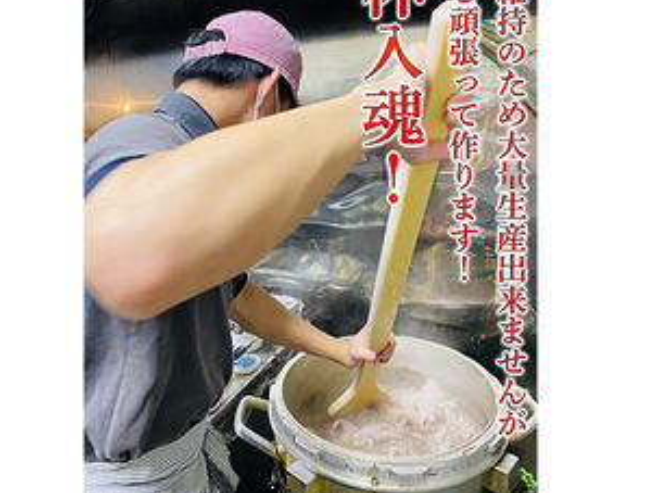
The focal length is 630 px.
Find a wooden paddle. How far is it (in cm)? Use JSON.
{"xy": [407, 218], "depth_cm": 124.0}
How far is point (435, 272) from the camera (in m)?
1.258
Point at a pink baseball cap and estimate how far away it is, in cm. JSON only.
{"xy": [255, 44], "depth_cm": 126.9}
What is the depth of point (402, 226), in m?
1.246
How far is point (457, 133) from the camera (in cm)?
120.1
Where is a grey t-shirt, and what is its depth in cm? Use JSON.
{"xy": [159, 346], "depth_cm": 119.5}
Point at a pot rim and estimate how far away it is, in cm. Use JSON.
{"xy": [381, 463], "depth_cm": 120.3}
